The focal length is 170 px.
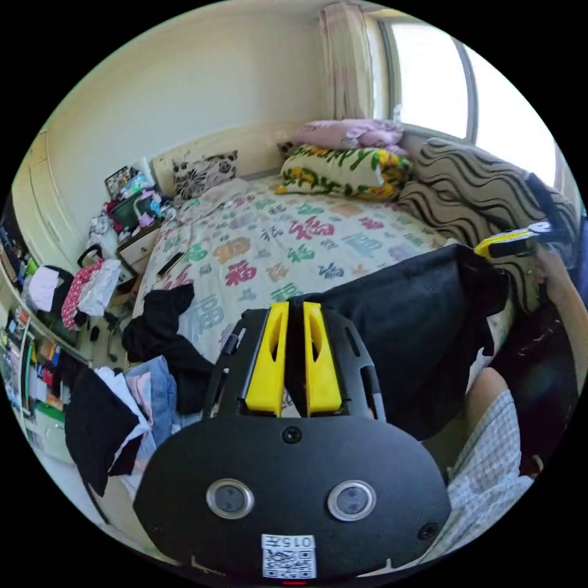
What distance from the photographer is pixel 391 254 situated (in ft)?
2.301

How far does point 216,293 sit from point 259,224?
53.5 centimetres

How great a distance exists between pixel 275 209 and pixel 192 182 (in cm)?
109.8

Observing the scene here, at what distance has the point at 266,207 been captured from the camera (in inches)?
43.97

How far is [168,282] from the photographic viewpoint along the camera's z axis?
0.746 meters

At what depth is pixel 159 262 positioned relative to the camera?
2.908 ft

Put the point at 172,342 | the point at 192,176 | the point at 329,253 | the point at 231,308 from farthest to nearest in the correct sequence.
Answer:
the point at 192,176 > the point at 329,253 > the point at 231,308 > the point at 172,342

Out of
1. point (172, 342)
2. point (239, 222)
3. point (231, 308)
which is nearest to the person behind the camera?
point (172, 342)

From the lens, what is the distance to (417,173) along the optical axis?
0.860 m

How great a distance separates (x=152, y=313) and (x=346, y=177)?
4.498 feet

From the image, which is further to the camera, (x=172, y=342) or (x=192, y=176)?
(x=192, y=176)

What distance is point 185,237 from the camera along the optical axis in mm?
1013

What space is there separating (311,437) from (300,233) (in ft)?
2.934

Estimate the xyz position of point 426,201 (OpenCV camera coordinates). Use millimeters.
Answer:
(865, -660, 830)

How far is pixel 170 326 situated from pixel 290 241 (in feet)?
2.092

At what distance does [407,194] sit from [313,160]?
77.7 centimetres

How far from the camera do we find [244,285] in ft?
2.179

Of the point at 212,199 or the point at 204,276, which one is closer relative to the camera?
the point at 204,276

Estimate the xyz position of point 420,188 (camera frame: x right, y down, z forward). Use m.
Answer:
(0.864, -0.781, 0.854)

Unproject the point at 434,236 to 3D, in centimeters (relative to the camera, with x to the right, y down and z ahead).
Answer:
(85.4, -39.5, 81.5)

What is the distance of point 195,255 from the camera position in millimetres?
855

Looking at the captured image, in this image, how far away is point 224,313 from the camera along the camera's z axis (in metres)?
0.592
